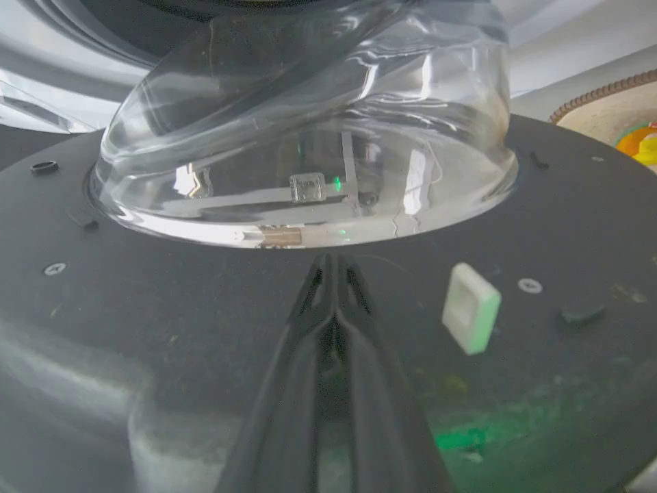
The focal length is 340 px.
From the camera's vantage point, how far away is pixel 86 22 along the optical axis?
0.23m

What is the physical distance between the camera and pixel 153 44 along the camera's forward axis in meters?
0.30

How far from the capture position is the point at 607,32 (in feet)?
1.03

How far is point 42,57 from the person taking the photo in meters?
0.26

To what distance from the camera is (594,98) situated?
35.1cm

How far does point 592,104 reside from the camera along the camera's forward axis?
363 mm

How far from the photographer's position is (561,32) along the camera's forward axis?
0.32 metres

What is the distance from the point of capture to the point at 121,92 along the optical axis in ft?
1.15

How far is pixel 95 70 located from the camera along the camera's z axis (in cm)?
30.9
